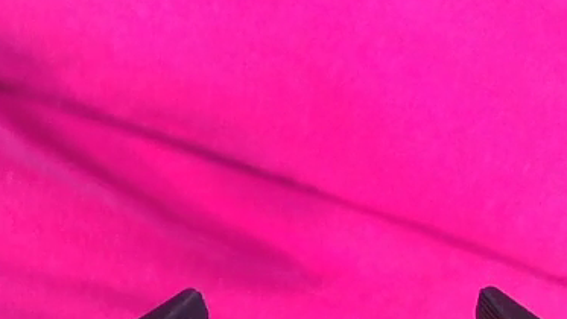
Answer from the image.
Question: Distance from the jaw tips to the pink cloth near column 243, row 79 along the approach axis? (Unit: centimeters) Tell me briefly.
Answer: 8.7 cm in the pointing direction.

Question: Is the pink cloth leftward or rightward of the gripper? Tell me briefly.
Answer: Going by the photo, left.

